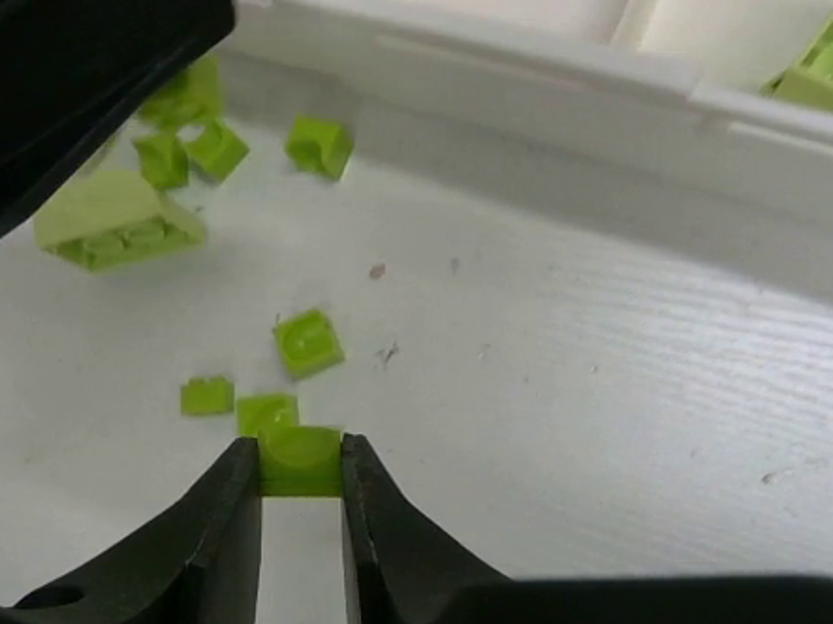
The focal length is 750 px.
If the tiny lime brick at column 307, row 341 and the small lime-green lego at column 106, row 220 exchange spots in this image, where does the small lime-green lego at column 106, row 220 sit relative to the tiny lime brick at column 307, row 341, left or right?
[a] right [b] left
a

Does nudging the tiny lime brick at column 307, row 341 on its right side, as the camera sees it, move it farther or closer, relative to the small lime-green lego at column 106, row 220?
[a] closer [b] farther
a

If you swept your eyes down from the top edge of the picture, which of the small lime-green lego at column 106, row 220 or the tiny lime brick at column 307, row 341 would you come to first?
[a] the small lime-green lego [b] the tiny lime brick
a

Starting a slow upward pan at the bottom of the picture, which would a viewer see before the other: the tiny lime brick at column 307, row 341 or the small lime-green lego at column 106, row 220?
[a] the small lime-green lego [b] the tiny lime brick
b

